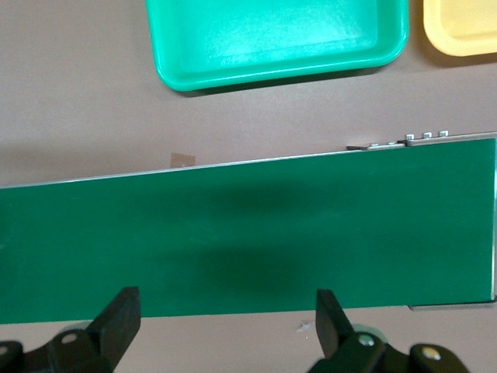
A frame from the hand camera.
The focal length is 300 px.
How far is the yellow tray near x=460, y=26 laterally from where the fingertips are? A rough figure will do. Say it as you would aloud. -> Right: two hundred twenty-one millimetres.
What is the forward (approach-axis) distance from the jaw tips to the green tray near x=213, y=43? A rough figure will do. Say it as you would aloud. -> One hundred eighty-three millimetres.
Would the gripper still be short of the yellow tray near x=460, y=26 after advancing 400 millimetres in the direction it points? Reply YES or NO. -> NO.
Figure out if the end effector must move up or down in its own image frame to point at the yellow tray near x=460, y=26. -> Up.
The green tray near x=213, y=43, left of the hand or right of it? -> Left.
